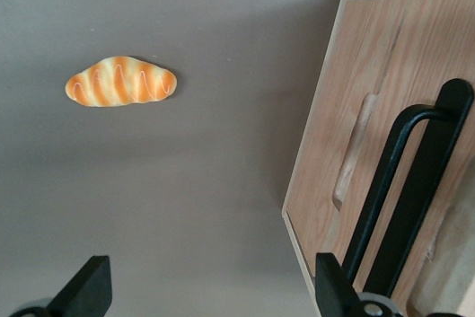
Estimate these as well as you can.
Input: left/right + up/down from the tool axis to the small striped bread-shaped toy at (119, 81)
1: right: 0.130 m, down: 0.069 m 2: right: 0.130 m, up: 0.069 m 3: left: 0.130 m, down: 0.069 m 4: left: 0.130 m, up: 0.069 m
Output: 4
Input: What's the along-axis gap between the gripper tips and the small striped bread-shaped toy at (119, 81)?
1: 0.730 m 2: 0.451 m 3: 0.278 m 4: 0.172 m
Output: 3
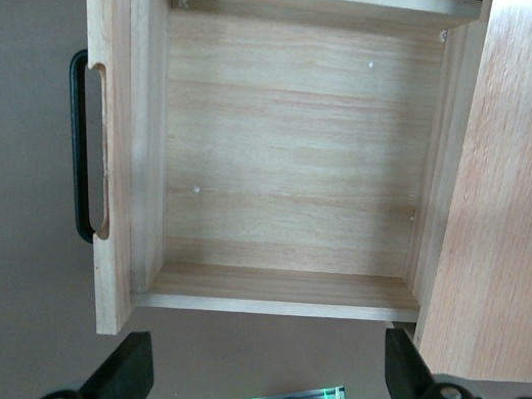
Input: left/right + up/down from the tool axis to the handle at (78, 64)
1: left: 0.161 m, up: 0.126 m 2: left: 0.161 m, down: 0.126 m 3: right: 0.161 m, down: 0.126 m 4: right: 0.161 m, up: 0.126 m
Output: 1
Input: What's the along-axis gap between the gripper tips and the handle at (78, 64)?
1: 0.377 m 2: 0.082 m 3: 0.176 m
Output: 3
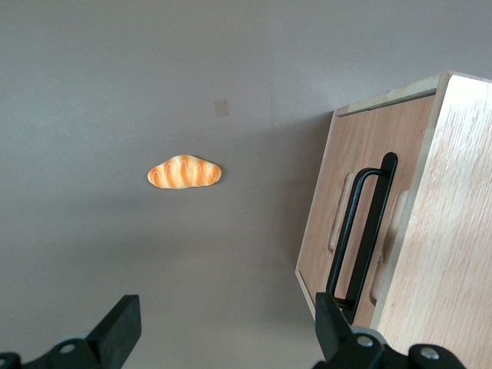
Input: left/right + up/down from the tool axis to the handle at (349, 304)
1: left: 0.132 m, up: 0.112 m 2: right: 0.132 m, down: 0.112 m 3: right: 0.132 m, up: 0.112 m 4: left: 0.132 m, down: 0.112 m
Output: 2
Input: What's the along-axis gap between the gripper tips and the small striped bread-shaped toy at (185, 171)?
1: 0.740 m 2: 0.112 m 3: 0.394 m 4: 0.210 m
Output: 3
